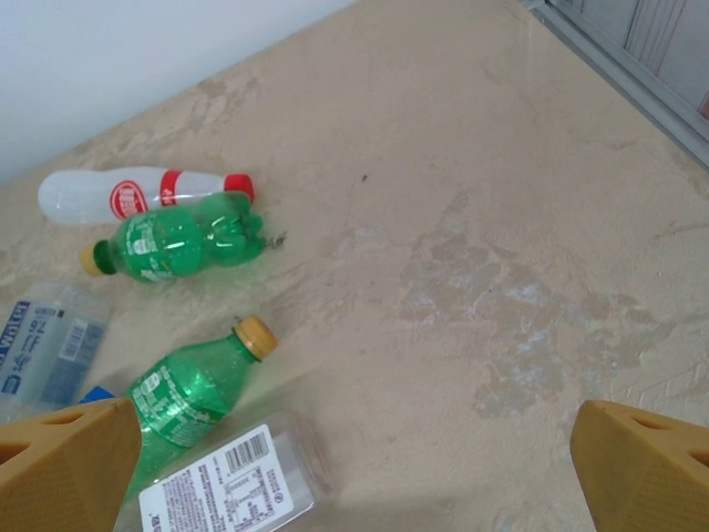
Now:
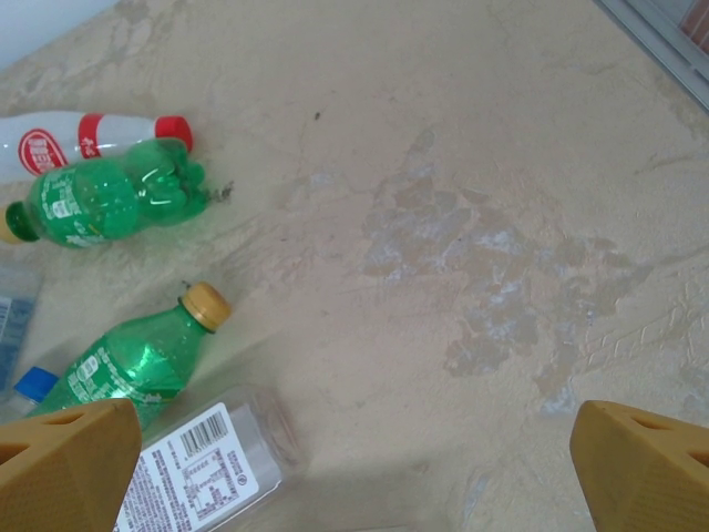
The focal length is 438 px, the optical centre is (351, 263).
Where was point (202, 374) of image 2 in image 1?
[246, 401]
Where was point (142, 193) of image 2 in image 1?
[210, 236]
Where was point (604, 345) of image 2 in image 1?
[628, 395]
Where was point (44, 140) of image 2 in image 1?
[132, 189]
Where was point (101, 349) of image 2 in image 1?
[163, 367]
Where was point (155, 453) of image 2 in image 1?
[201, 468]
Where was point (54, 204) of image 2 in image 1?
[136, 242]
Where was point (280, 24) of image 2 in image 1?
[336, 101]
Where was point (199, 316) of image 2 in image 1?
[250, 344]
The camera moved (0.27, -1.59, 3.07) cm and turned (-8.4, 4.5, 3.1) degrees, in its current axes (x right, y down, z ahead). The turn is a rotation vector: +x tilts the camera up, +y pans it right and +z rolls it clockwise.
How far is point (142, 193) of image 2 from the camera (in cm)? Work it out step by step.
Match in image 1: (210, 236)
Lens distortion: small
With the camera's turn undone = (210, 236) rotated by (8.4, -4.5, -3.1) degrees = (165, 178)
Shift in x = 165 - 142 = 23 px
Pixels from centre = 165 - 351 = -186 px
Depth = (focal length × move right - pixels from centre × move ahead) / shift = (438 × 0.27 - (-186) × 3.07) / 23 = (118.26 - (-571.02)) / 23 = 689.28 / 23 = 30.0 cm
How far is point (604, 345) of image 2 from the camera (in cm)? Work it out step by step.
Match in image 1: (628, 395)
Lens distortion: small
With the camera's turn undone = (628, 395) rotated by (8.4, -4.5, -3.1) degrees = (579, 310)
Shift in y = 310 - 345 = -35 px
Pixels from centre = 310 - 263 = 47 px
Depth = (focal length × move down - pixels from centre × move ahead) / shift = (438 × (-1.59) - 47 × 3.07) / (-35) = (-696.42 - 144.29) / (-35) = -840.71 / (-35) = 24.0 cm
